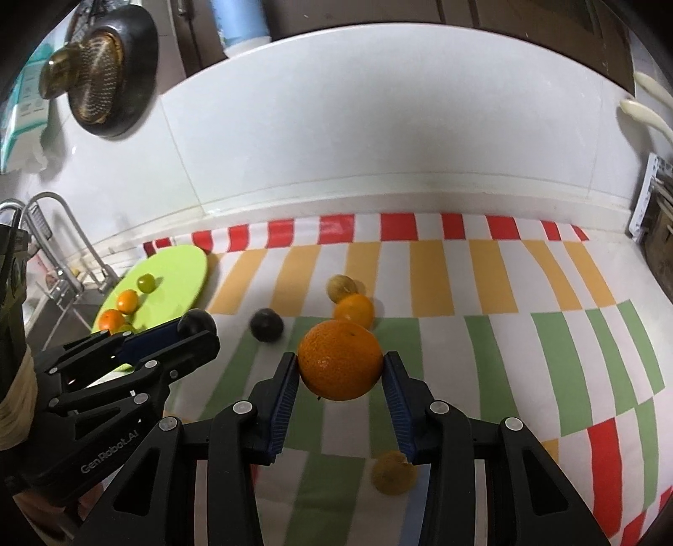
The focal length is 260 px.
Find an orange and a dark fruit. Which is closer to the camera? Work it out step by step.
Orange: at (340, 355), depth ~ 10.5 cm
Dark fruit: at (267, 325), depth ~ 20.2 cm
Depths: 10.5 < 20.2
Closer: orange
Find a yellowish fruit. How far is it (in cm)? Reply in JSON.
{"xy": [393, 476], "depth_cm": 10.9}
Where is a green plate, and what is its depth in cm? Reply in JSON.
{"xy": [178, 270], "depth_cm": 30.9}
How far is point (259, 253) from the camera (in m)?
0.312
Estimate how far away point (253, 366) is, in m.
0.199
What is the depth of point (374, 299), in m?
0.230
